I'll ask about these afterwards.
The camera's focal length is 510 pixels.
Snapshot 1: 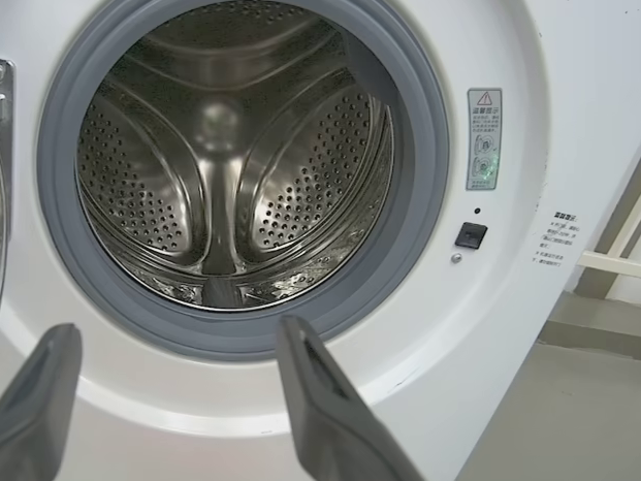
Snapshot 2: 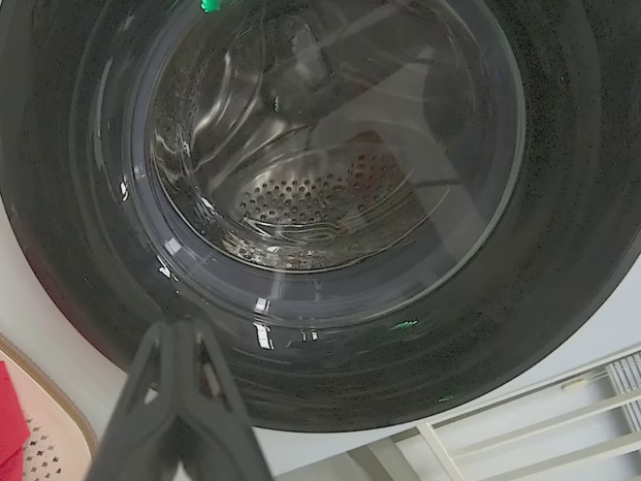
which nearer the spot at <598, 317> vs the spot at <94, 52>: the spot at <94, 52>
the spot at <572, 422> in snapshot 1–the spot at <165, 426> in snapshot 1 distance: 90.5 cm
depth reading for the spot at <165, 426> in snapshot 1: 43.4 cm
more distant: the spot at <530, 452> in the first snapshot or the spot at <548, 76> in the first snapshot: the spot at <530, 452> in the first snapshot
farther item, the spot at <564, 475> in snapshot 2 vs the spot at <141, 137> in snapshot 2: the spot at <564, 475> in snapshot 2
